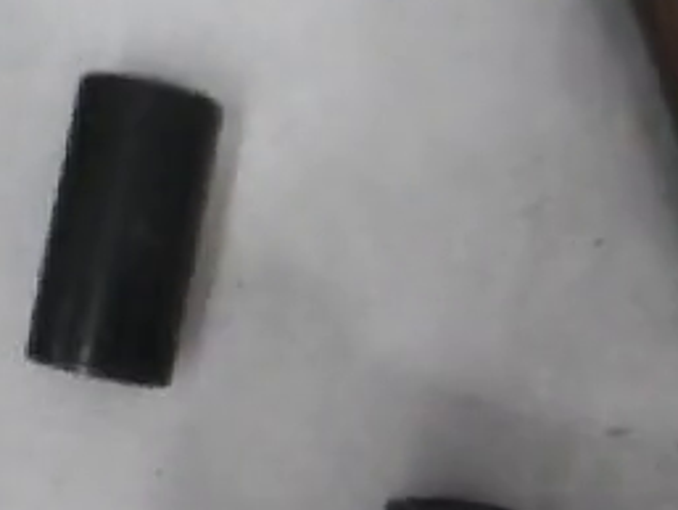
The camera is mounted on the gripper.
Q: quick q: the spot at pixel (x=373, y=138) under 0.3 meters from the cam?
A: Yes
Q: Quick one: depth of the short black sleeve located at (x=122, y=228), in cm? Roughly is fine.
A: Approximately 14 centimeters
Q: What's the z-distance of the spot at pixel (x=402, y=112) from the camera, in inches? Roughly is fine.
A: Approximately 6 inches
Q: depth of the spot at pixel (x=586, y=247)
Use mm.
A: Approximately 154 millimeters
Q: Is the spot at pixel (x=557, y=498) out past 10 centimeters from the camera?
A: Yes
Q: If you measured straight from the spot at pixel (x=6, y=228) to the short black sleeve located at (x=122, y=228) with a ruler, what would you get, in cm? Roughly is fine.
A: Approximately 2 centimeters
